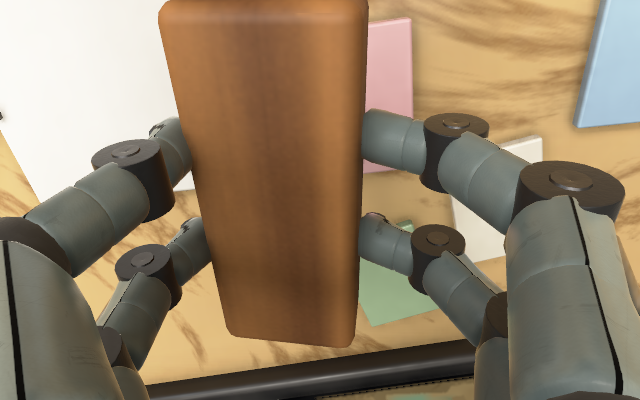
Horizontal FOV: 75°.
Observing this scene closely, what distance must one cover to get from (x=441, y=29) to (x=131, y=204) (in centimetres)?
19.8

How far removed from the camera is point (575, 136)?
26.3cm

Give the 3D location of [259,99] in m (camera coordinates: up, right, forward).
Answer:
(0.025, -0.015, 0.104)

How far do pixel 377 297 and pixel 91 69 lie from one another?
9.70 inches

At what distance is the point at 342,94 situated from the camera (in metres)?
0.10

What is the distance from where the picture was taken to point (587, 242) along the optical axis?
6.3cm

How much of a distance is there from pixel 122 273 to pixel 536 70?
23.9 centimetres

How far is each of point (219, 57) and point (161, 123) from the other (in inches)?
1.26

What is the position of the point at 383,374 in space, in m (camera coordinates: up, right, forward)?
(-0.151, 0.055, 0.359)

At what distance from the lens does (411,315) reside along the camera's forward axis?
0.34 m

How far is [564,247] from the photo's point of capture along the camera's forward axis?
6.2 centimetres

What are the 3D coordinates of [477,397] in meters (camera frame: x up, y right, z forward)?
(-0.042, 0.033, 0.088)

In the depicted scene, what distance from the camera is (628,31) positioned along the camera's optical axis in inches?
8.76

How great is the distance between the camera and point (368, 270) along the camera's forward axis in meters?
0.31

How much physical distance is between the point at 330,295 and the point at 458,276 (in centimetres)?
4.5

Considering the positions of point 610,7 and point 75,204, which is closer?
point 75,204

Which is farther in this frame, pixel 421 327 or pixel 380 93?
pixel 421 327

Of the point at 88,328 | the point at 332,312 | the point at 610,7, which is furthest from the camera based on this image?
the point at 610,7

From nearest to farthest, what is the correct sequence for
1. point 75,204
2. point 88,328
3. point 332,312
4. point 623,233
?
point 88,328 < point 75,204 < point 332,312 < point 623,233

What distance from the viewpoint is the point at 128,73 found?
9.12 inches

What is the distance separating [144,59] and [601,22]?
0.25 m

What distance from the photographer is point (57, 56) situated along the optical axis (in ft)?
0.74

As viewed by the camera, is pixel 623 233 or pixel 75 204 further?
pixel 623 233
